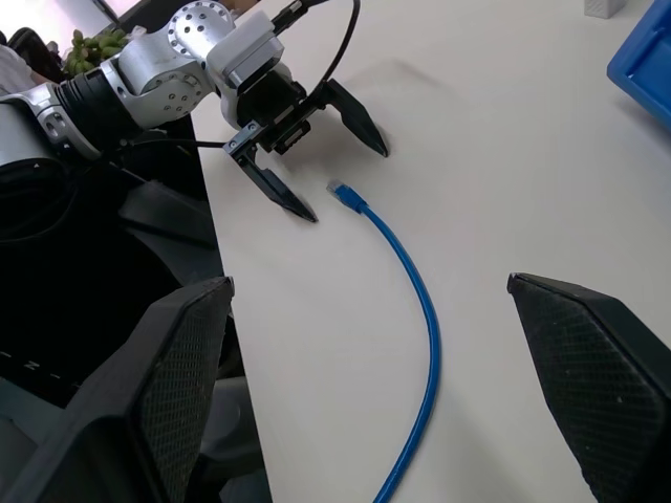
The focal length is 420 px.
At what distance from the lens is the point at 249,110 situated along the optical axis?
1.006 ft

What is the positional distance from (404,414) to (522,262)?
4.09 inches

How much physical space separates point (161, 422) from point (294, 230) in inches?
10.52

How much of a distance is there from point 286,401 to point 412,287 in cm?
10.1

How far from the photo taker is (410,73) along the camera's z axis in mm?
364

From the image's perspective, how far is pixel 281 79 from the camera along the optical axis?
304 millimetres

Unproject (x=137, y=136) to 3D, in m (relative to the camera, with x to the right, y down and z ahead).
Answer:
(-0.164, -0.099, 0.351)

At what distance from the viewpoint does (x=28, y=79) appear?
3.389 ft

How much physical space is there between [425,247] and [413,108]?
140 mm

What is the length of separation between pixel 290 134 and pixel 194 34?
10.1cm

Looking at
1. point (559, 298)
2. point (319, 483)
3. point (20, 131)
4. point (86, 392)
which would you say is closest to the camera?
point (86, 392)

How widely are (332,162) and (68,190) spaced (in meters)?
0.216

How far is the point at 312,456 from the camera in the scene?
0.218 m

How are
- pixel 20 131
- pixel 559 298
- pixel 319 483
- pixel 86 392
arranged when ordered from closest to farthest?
pixel 86 392, pixel 559 298, pixel 319 483, pixel 20 131

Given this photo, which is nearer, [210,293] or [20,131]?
[210,293]

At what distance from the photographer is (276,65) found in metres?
0.301

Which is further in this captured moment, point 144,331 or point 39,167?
point 39,167

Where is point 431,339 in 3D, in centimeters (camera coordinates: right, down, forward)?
(5.4, 4.7, 22.1)

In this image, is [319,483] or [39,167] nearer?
[319,483]

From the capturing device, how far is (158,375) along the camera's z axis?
0.062 m

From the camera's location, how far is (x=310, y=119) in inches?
15.37

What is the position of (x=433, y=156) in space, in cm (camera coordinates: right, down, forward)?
(7.5, -6.9, 29.9)

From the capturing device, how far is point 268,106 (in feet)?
1.001
